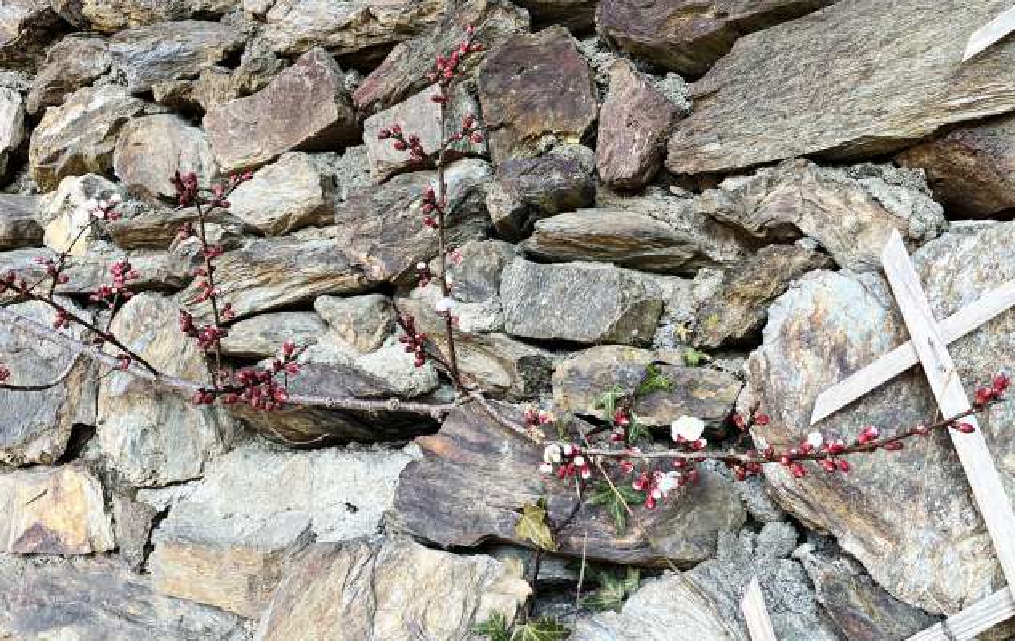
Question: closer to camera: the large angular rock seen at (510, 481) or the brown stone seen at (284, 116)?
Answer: In the depth comparison of the large angular rock seen at (510, 481) and the brown stone seen at (284, 116), the closer one is the large angular rock.

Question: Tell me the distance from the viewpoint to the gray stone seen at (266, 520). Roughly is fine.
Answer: From where the picture was taken, the gray stone seen at (266, 520) is about 106 centimeters away.

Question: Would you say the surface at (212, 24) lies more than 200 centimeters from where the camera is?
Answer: no

